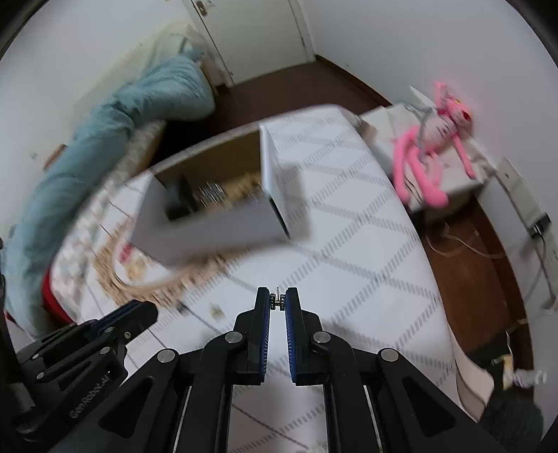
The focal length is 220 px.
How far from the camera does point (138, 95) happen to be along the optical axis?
0.598m

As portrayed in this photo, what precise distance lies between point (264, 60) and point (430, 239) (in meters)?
2.093

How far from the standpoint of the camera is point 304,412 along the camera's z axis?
0.452 feet

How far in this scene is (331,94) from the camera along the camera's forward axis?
1.242 metres

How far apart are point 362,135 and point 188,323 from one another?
1.468 feet

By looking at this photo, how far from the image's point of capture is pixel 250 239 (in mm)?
232

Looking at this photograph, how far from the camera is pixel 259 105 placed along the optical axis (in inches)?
54.86

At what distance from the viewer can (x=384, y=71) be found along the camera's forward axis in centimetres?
79.5

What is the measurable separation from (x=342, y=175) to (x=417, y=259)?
0.449ft

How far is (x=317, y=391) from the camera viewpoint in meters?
0.146

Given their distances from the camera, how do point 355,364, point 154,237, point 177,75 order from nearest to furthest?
point 355,364 → point 154,237 → point 177,75

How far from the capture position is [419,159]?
1.725ft

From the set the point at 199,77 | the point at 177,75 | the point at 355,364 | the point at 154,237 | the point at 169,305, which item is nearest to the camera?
the point at 355,364

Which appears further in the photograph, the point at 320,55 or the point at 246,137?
the point at 320,55

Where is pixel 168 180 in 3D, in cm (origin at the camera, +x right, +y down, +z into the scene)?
(-16.4, -6.9, 29.3)

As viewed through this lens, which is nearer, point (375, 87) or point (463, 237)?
point (463, 237)

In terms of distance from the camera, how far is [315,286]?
0.200m

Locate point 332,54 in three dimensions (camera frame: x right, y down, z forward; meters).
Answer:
(0.433, -1.403, 1.339)

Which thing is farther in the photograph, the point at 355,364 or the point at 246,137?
the point at 246,137

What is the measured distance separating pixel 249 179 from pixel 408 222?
211 mm

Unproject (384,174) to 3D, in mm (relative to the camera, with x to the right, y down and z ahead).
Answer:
(131, -66, 247)

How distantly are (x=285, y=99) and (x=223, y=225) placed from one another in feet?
4.750

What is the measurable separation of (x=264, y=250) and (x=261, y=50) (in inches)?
86.43
